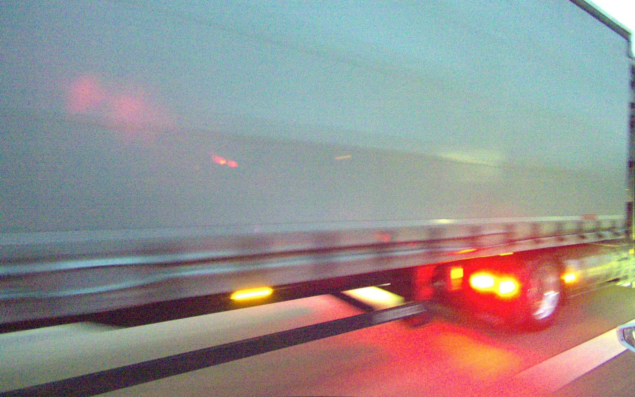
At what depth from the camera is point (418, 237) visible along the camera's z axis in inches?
108

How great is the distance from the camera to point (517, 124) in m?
3.43

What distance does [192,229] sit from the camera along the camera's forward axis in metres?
1.73

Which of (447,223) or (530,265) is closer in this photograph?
(447,223)

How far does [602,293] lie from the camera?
505 cm

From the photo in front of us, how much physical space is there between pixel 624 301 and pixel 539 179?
3.12 metres

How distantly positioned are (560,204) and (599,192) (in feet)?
3.87

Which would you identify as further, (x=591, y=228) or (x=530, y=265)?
(x=591, y=228)

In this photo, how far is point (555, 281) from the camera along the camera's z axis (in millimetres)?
4194

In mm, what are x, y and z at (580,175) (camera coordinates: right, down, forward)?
(3358, -320, 4199)

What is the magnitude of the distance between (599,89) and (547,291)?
2883mm

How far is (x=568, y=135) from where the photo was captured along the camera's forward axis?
4.04 meters

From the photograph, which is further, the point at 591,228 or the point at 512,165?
the point at 591,228

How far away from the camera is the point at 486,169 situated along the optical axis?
3.18m

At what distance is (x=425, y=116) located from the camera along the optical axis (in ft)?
9.01

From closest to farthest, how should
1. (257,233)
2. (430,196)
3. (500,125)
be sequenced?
1. (257,233)
2. (430,196)
3. (500,125)

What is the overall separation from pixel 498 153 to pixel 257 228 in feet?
8.64

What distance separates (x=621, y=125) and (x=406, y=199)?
15.8 ft

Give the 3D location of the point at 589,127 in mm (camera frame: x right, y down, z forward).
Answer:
(4001, -1053, 4839)

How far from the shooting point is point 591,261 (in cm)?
485

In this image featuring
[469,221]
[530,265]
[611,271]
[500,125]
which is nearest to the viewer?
[469,221]

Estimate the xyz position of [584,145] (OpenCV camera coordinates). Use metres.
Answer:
(3.93, -0.79, 4.83)

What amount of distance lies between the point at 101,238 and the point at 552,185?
4.45 meters
